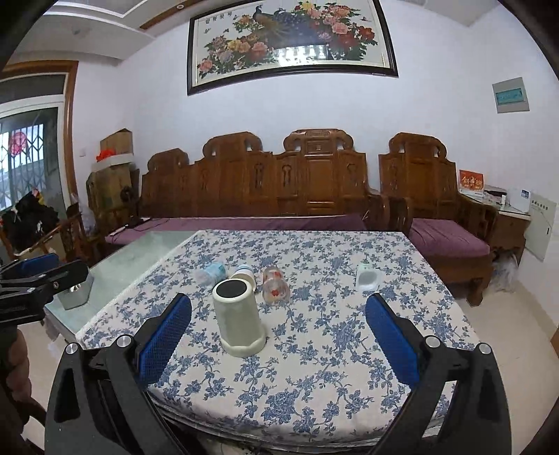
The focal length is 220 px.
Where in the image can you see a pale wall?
(139, 115)

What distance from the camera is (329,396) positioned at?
26.8 centimetres

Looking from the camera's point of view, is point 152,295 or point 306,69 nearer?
point 152,295

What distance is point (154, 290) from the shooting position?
0.569 m

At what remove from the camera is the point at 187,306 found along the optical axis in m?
0.108

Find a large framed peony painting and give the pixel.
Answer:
(289, 38)

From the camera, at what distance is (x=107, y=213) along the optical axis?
1520 millimetres

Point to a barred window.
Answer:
[23,154]

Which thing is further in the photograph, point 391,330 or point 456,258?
point 456,258

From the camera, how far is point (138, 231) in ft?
4.963

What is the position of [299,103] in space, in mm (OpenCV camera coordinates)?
(166, -1025, 1432)

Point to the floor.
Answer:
(516,312)

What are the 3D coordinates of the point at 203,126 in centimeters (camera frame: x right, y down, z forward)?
(-66.6, -97.1, 164.7)

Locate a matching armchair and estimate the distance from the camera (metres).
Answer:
[429,196], 1.337 metres

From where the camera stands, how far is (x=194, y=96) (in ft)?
5.127

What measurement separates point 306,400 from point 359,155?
5.091ft

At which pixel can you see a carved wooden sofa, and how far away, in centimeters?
[265,181], 162.5 centimeters

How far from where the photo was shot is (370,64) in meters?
1.177

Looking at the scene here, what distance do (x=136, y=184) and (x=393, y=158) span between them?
2498 millimetres

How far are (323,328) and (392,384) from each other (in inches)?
7.66

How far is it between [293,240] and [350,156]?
96.1cm

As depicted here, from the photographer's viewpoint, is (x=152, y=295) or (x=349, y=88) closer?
(x=152, y=295)

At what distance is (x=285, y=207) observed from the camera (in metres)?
1.605
